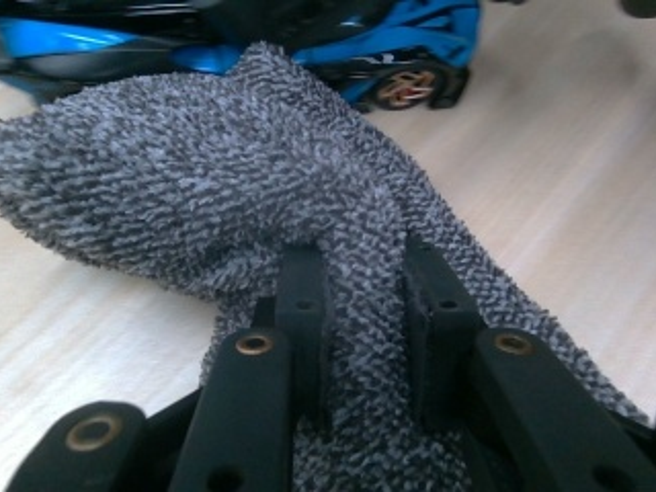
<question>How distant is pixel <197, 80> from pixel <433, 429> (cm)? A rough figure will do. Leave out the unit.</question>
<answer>8</answer>
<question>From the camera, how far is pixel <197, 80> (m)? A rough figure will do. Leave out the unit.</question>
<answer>0.09</answer>
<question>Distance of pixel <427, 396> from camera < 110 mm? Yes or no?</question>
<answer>Yes</answer>
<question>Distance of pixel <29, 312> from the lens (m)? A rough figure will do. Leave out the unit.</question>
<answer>0.12</answer>
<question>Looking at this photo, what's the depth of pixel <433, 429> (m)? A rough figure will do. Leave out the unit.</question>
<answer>0.07</answer>
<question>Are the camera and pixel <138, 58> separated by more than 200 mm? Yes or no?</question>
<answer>No</answer>
